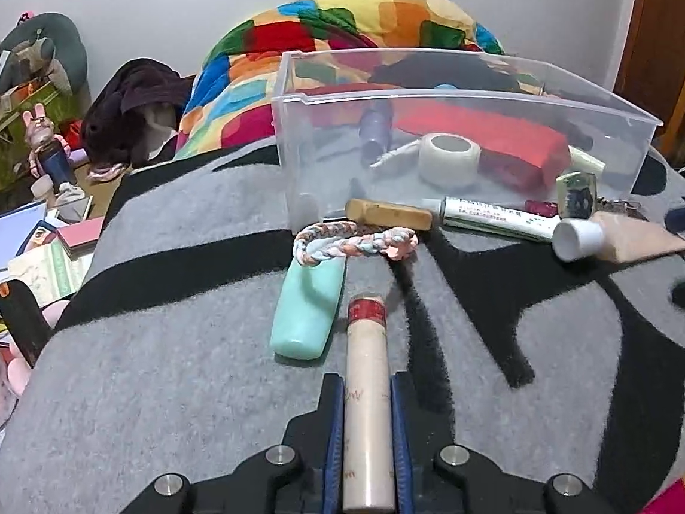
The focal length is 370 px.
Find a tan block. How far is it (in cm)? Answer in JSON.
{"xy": [390, 215], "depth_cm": 17.7}
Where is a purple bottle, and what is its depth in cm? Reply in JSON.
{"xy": [377, 131], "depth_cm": 16.6}
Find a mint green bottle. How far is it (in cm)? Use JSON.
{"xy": [307, 309], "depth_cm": 14.2}
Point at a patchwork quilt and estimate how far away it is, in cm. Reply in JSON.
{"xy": [346, 20], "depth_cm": 71.9}
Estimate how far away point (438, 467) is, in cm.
7.3
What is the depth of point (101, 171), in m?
0.74
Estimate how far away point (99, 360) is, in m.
0.13
